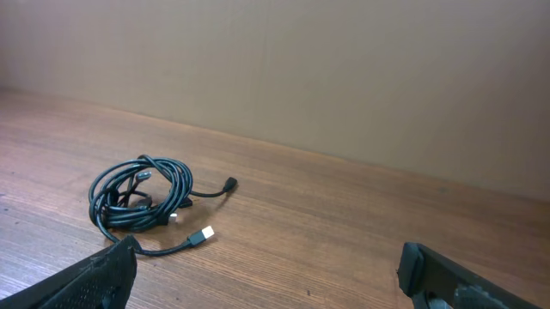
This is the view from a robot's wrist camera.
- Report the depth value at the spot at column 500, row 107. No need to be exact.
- ~20 in.
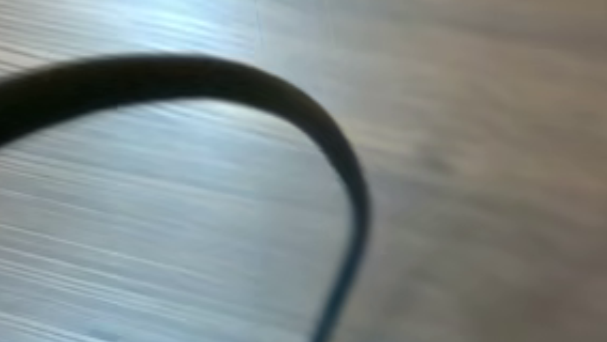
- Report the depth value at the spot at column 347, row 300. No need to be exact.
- ~10 in.
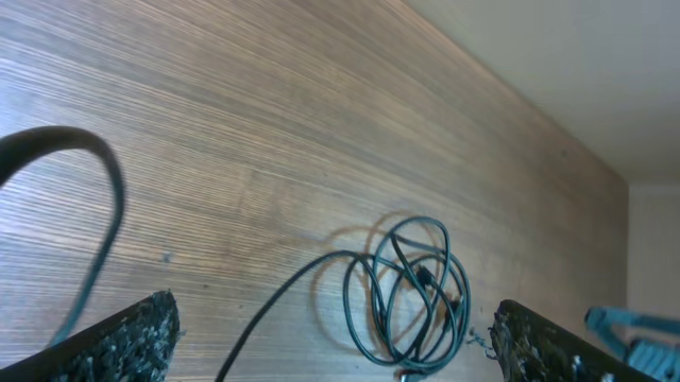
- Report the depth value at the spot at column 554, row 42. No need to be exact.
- ~19 in.
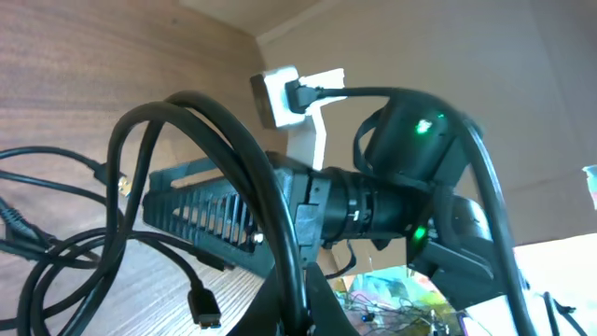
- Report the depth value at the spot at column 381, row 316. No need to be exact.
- ~95 in.
